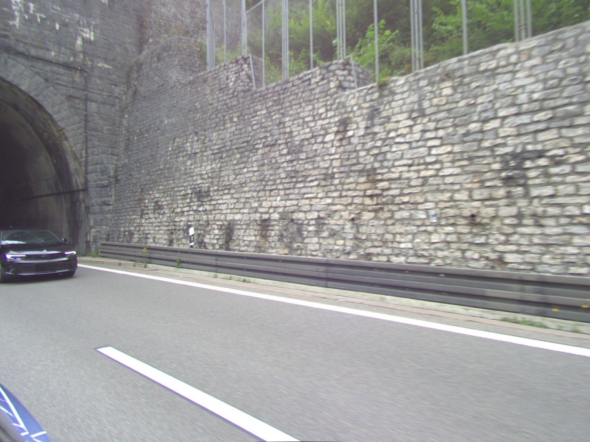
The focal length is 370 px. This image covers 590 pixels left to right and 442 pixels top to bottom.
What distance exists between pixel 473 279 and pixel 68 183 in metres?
18.4

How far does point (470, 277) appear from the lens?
6121 millimetres

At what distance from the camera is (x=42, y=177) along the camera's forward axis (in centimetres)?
1985

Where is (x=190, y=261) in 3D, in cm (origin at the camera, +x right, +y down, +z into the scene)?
(-323, 121, 1148)

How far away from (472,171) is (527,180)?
3.10ft

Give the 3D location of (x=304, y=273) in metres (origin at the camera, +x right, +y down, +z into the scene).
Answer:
(0.22, 1.17, 8.48)

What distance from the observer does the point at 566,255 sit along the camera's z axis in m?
5.62

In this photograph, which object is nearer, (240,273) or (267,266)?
(267,266)

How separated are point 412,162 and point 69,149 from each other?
15815 mm

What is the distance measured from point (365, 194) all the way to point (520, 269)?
343 cm

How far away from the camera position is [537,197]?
6028mm

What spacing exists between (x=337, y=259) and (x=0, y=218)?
28.5m

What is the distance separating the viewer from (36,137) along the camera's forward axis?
18224 mm

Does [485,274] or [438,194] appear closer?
[485,274]

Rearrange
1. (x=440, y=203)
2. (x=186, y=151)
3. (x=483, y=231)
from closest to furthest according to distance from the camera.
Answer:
1. (x=483, y=231)
2. (x=440, y=203)
3. (x=186, y=151)

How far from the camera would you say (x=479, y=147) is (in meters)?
6.81

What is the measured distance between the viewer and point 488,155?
22.1 feet

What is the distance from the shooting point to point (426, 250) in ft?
23.4

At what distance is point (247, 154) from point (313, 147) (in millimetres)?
2609

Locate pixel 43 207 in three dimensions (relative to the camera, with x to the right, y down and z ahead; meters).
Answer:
(-13.94, -0.74, 20.63)

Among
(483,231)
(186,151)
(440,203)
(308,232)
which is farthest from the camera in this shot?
(186,151)

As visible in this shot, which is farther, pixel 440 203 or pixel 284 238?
pixel 284 238

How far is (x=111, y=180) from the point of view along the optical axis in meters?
17.4
